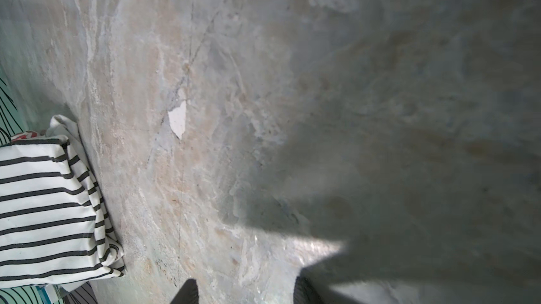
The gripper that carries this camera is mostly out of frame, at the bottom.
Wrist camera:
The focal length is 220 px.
### Is the separation between the striped cloth at (18, 206) and the tool tip below 48 centimeters? Yes or no?
yes

